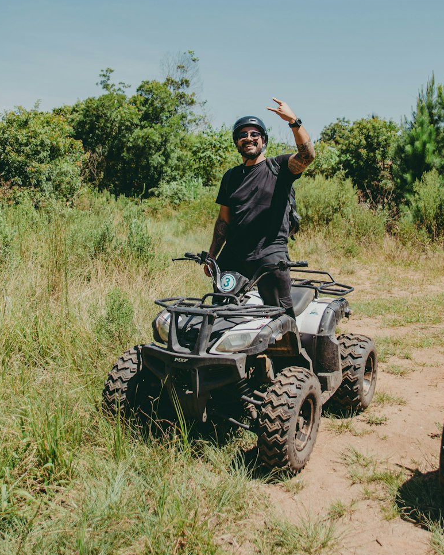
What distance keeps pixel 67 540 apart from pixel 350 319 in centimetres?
522

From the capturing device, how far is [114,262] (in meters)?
7.16

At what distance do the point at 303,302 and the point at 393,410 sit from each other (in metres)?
1.12

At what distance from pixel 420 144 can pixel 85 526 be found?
42.8ft

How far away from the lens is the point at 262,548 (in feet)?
8.24

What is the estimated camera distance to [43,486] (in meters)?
2.84

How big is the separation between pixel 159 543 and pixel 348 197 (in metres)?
11.7

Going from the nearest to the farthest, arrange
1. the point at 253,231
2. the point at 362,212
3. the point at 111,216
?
the point at 253,231 < the point at 111,216 < the point at 362,212

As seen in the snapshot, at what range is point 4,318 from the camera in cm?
460

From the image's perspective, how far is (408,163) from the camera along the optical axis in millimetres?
13769

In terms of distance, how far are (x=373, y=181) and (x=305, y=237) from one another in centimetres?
441

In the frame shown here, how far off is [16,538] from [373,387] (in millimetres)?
2856

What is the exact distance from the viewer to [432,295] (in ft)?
27.3

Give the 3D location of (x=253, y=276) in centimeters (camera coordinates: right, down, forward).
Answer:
(21, -1, 364)

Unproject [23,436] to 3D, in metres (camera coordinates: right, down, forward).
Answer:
(-1.13, 0.91, 3.18)

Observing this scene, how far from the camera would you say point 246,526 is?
2.72 metres

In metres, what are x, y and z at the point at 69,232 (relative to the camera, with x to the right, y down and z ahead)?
(-1.96, -0.58, 7.04)

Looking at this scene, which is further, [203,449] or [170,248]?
[170,248]

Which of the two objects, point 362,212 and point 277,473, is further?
point 362,212

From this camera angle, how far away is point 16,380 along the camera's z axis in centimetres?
372

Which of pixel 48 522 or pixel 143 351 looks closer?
pixel 48 522

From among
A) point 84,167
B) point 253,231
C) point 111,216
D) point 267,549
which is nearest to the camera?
point 267,549

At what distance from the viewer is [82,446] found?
129 inches
